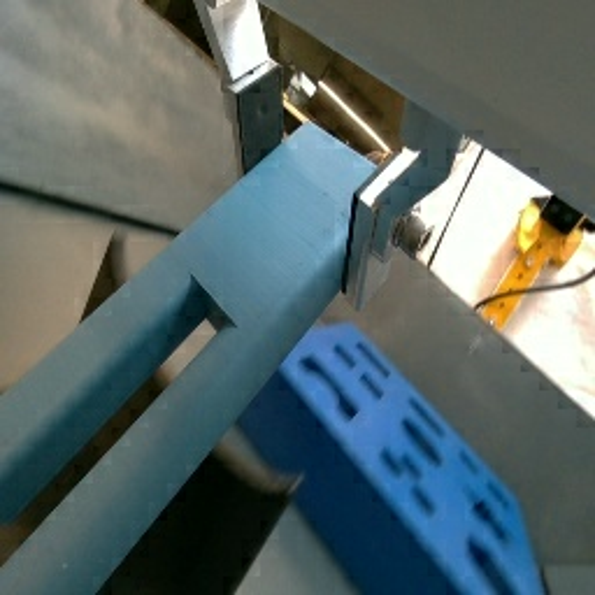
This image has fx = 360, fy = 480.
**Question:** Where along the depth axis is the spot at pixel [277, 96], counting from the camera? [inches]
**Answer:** Approx. 8.1 in

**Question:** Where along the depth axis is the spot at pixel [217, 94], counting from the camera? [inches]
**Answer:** Approx. 21.4 in

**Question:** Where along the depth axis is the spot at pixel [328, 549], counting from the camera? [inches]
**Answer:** Approx. 9.1 in

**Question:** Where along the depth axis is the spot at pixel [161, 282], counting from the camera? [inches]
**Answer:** Approx. 6.9 in

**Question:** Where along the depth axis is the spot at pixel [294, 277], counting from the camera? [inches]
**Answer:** Approx. 6.8 in

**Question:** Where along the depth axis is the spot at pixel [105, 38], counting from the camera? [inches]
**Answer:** Approx. 14.8 in

